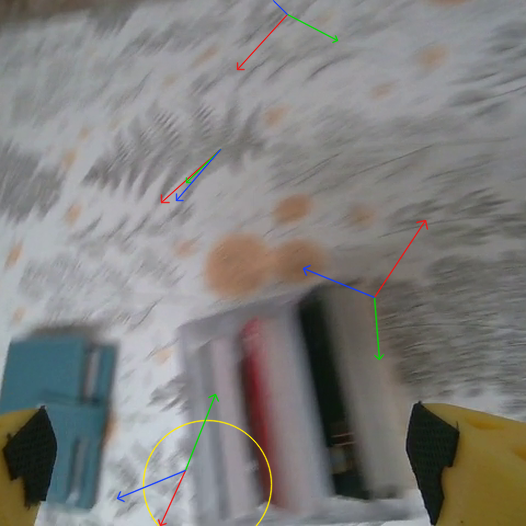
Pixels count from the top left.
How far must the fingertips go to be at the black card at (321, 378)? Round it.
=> Something like 0.10 metres.
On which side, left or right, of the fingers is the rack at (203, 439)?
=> I'd say left.
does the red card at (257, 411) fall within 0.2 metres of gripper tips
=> yes
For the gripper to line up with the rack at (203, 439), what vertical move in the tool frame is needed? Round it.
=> 0.12 metres down relative to the gripper axis.
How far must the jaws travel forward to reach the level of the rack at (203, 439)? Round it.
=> The rack at (203, 439) is 0.11 metres ahead.
